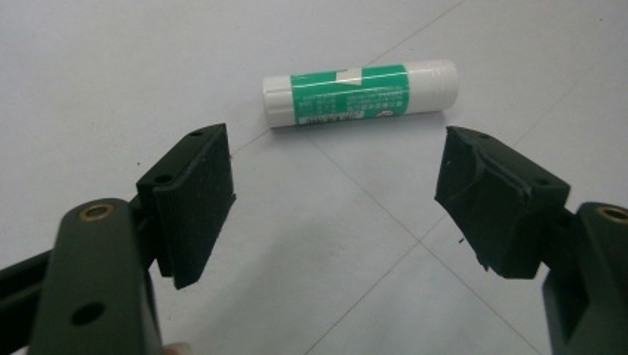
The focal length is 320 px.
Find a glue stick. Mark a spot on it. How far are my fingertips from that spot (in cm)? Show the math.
Where the fingertips would meet: pixel (328, 163), depth ≈ 10.8 cm
Glue stick: pixel (411, 88), depth ≈ 15.8 cm
Ahead = object depth − fingertip depth = 15.8 − 10.8 = 5.0 cm
Right of the fingertips ≈ 4.3 cm
Down from the fingertips ≈ -4.0 cm
Distance = √(ahead² + right² + down²) = √(5.0² + 4.3² + (-4.0)²) = 7.7 cm
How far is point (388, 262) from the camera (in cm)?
13.7
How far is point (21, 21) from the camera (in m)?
0.221
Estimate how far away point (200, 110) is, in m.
0.179
